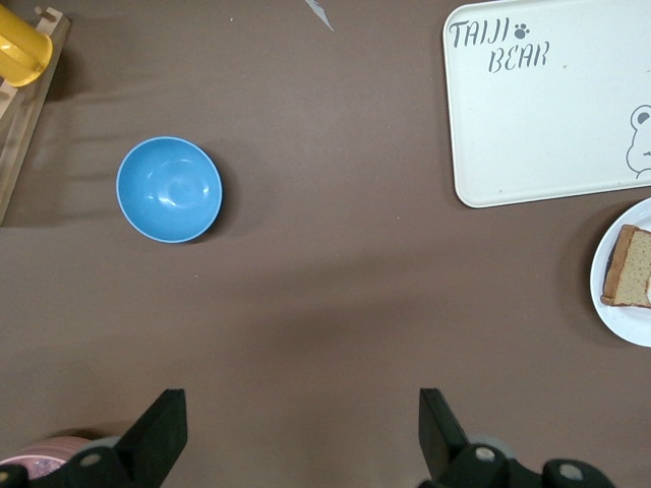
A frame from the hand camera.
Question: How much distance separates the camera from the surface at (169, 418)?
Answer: 0.135 metres

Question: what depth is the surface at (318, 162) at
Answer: 0.545 metres

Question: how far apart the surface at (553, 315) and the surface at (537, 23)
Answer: 0.407 metres

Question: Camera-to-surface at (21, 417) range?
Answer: 0.603 metres

